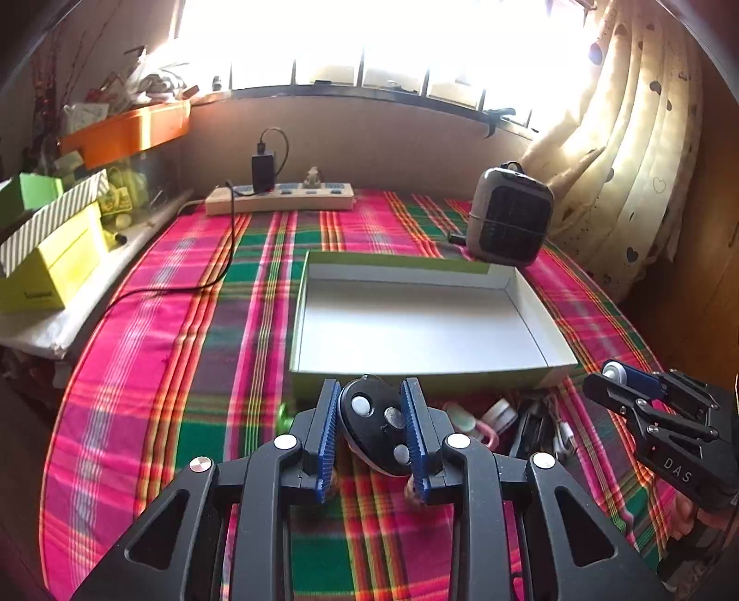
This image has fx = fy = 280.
Question: For this image, determine the depth of the surface at (x=352, y=318). Report lengths in cm. Reply in plain English.
Answer: The distance from the camera to the surface at (x=352, y=318) is 25.9 cm.

Question: Work out which of the surface at (x=455, y=380) and the surface at (x=201, y=215) is closer to the camera. Reply in plain English.
Answer: In the comparison between the surface at (x=455, y=380) and the surface at (x=201, y=215), the closer to the camera is the surface at (x=455, y=380).

Question: From the camera's point of view, is the surface at (x=305, y=342) or the surface at (x=439, y=213) farther away? Reply in plain English.
Answer: In this photo, of the surface at (x=439, y=213) and the surface at (x=305, y=342), the more distant one is the surface at (x=439, y=213).

Question: Which has the larger depth value, the surface at (x=161, y=426) or the surface at (x=342, y=169)? Reply in plain English.
Answer: Checking the surface at (x=161, y=426) against the surface at (x=342, y=169), the farther from the camera turns out to be the surface at (x=342, y=169).

Question: Quick check: how far is the surface at (x=201, y=215) from the surface at (x=342, y=169) (cm)? Reply in plain English.
Answer: Measured point to point, the surface at (x=201, y=215) and the surface at (x=342, y=169) are 30.7 cm apart.

